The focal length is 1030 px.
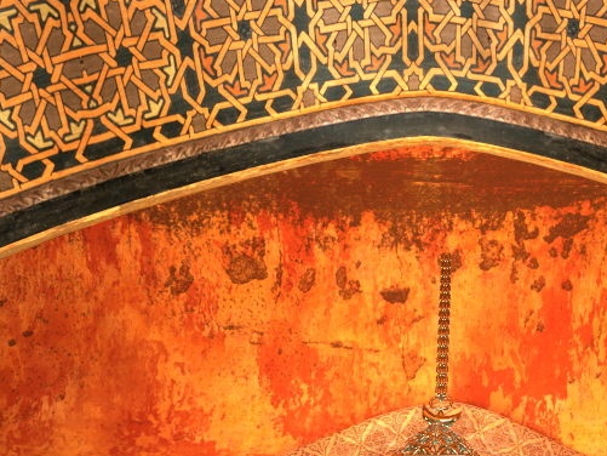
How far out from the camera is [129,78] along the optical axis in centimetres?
352

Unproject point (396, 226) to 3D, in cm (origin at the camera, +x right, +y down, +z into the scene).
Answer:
(49, -1, 535)

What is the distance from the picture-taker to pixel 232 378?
5589 millimetres

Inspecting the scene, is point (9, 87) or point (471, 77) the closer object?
point (9, 87)

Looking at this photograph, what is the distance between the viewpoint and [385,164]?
5002 mm

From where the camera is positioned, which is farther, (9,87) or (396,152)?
(396,152)

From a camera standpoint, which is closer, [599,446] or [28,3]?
[28,3]

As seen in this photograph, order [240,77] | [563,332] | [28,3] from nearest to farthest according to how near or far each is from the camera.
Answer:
[28,3], [240,77], [563,332]

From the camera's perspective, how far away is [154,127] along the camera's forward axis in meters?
3.66

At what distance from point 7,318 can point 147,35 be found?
9.16 ft

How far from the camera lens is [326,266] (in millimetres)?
5507

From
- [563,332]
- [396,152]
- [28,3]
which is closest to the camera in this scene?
[28,3]

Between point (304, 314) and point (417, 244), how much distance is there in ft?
2.33

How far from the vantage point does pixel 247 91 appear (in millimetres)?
3692

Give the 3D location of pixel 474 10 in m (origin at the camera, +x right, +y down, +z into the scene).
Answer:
(0.58, -0.76, 3.56)

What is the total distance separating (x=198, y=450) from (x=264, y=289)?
890mm

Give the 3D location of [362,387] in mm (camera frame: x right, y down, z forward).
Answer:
(334, 843, 5472)

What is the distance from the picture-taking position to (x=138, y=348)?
224 inches

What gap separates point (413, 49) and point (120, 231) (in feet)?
7.79

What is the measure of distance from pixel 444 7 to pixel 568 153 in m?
0.70

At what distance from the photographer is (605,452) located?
5.16 metres

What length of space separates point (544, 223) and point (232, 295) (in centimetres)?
169

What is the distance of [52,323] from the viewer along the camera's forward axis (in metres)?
5.78
